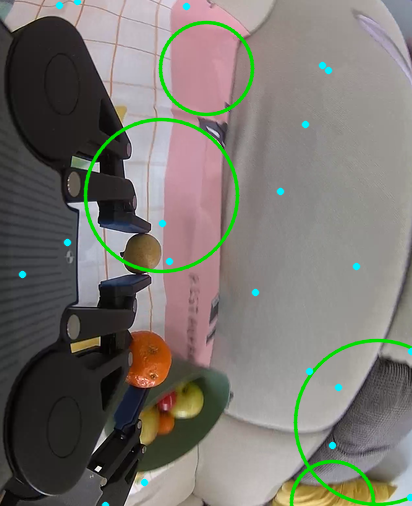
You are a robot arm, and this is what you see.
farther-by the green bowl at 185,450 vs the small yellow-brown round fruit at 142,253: 15.4 cm
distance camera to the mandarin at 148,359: 15.1 cm
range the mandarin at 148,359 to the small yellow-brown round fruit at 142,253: 7.3 cm
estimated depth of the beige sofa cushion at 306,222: 30.9 cm
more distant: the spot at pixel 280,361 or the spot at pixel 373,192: The spot at pixel 280,361
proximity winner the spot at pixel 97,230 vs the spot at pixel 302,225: The spot at pixel 97,230
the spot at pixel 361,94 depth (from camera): 23.2 cm
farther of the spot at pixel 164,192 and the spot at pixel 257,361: The spot at pixel 257,361
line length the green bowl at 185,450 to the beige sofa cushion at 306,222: 39.5 cm
